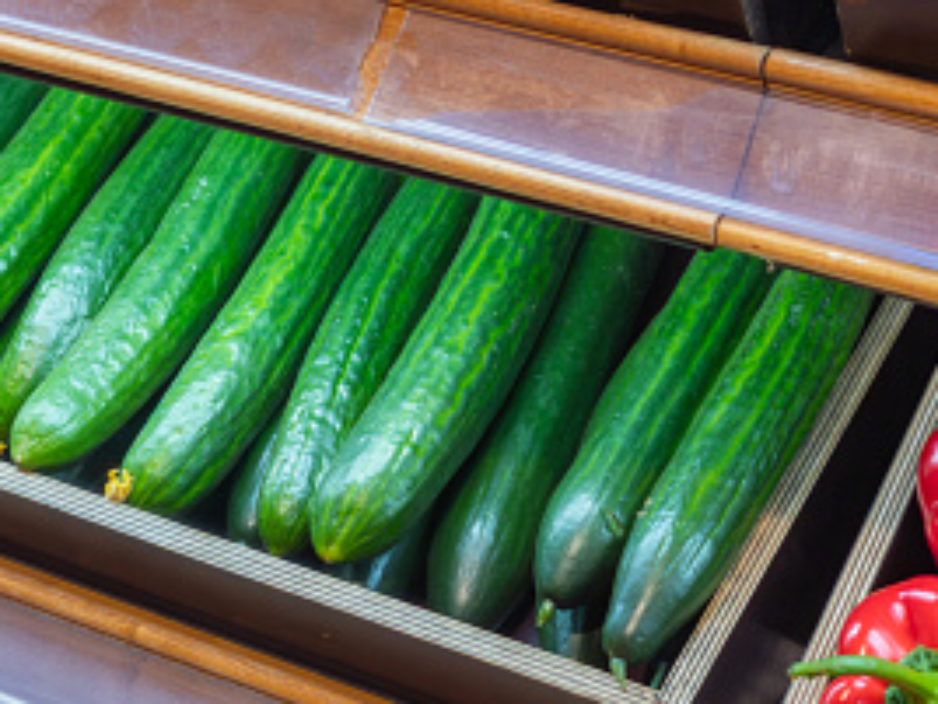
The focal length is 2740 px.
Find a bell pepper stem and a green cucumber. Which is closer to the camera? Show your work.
Bell pepper stem: pixel (908, 681), depth ≈ 94.8 cm
Green cucumber: pixel (729, 460), depth ≈ 104.8 cm
Comparison: 94.8 < 104.8
Closer: bell pepper stem
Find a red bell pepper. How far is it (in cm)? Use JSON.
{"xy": [936, 698], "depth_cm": 95.7}
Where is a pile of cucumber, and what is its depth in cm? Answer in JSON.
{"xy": [267, 341], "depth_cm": 115.7}
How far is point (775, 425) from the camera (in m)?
1.056
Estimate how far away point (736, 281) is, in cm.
111.4
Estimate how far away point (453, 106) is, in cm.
94.6
